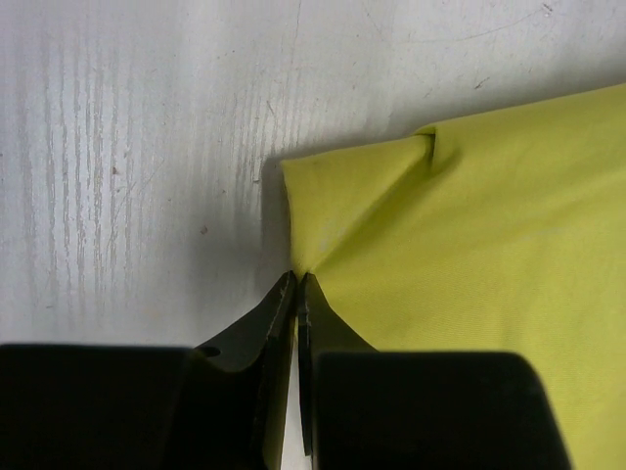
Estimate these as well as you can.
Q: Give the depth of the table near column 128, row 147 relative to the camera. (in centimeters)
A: 13.4
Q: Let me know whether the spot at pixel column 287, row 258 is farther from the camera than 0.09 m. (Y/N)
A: Y.
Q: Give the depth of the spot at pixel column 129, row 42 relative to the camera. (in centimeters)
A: 12.5
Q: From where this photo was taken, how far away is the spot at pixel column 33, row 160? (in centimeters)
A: 12.7
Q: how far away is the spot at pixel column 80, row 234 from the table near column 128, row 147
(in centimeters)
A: 3.6
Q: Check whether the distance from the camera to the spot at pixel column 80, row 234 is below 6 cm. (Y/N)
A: N.
